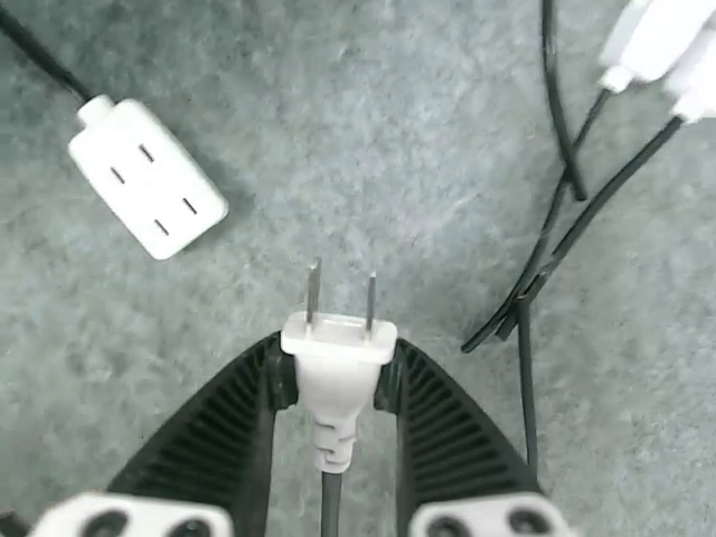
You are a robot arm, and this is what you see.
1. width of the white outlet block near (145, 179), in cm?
roughly 3.2 centimeters
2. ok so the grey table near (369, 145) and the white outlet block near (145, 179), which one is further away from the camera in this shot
The grey table is further.
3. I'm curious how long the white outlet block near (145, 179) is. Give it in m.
Somewhere around 0.057 meters.
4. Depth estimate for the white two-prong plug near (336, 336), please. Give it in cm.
The white two-prong plug near (336, 336) sits about 12.0 centimeters away.
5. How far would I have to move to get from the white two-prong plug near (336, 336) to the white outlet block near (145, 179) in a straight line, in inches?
Straight line: 3.8 inches.
